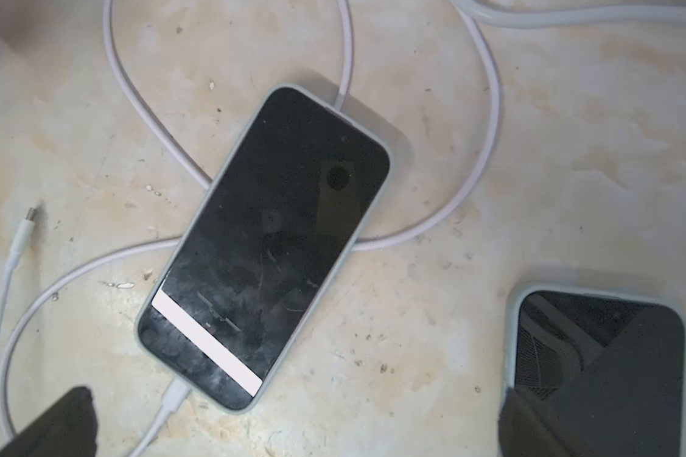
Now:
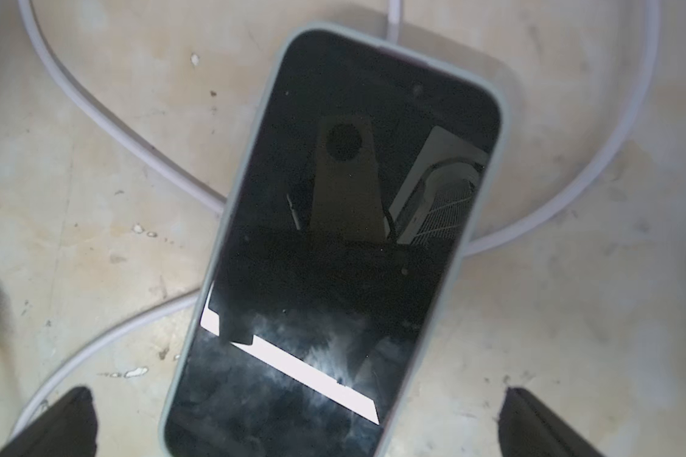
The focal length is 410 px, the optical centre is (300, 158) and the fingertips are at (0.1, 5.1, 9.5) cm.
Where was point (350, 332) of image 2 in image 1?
[273, 280]
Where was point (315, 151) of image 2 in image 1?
[274, 162]
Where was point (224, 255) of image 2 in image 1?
[202, 217]
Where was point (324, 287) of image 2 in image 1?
[263, 248]
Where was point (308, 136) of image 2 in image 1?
[270, 152]
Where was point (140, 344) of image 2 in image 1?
[132, 266]
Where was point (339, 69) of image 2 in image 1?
[299, 115]
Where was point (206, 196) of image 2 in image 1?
[199, 175]
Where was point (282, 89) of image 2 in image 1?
[261, 118]
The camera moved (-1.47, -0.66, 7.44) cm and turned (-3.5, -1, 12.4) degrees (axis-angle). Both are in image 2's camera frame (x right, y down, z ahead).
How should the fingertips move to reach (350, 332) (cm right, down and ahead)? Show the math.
In image 1: (273, 280)
Lens distortion: small
With the camera's turn undone = (273, 280) rotated by (3.5, 1, -12.4) degrees = (304, 255)
Shift in y = 255 − 332 = -77 px
Pixels from centre = 255 − 158 = 97 px
Depth = (focal length × move down − pixels from centre × move ahead) ÷ shift = (410 × (-0.66) − 97 × 7.44) ÷ (-77) = (-270.6 − 721.68) ÷ (-77) = -992.28 ÷ (-77) = 12.9 cm
Right of the camera ≈ 1.6 cm
Down from the camera ≈ 5.1 cm
Offset = (right, down, depth) − fingertips = (1.6, 5.1, 12.9) − (0.1, 5.1, 9.5) = (1.5, 0.0, 3.4) cm
Between the fingers? no
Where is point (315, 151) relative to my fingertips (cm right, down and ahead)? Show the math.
In image 1: (274, 162)
Lens distortion: small
With the camera's turn undone = (274, 162) rotated by (3.5, 1, -12.4) degrees = (280, 142)
Shift in x = 280 − 315 = -35 px
Pixels from centre = 280 − 300 = -20 px
Depth = (focal length × move right − pixels from centre × move ahead) ÷ shift = (410 × (-1.47) − (-20) × 7.44) ÷ (-35) = (-602.7 − (-148.8)) ÷ (-35) = -453.9 ÷ (-35) = 13.0 cm
Right of the camera = (x − centre x) × depth ÷ focal length = (315 − 300) × 13.0 ÷ 410 = 0.5 cm
Down from the camera = (y − centre y) × depth ÷ focal length = (151 − 158) × 13.0 ÷ 410 = -0.2 cm
Offset = (right, down, depth) − fingertips = (0.5, -0.2, 13.0) − (0.1, 5.1, 9.5) = (0.4, -5.3, 3.5) cm
Between the fingers? no
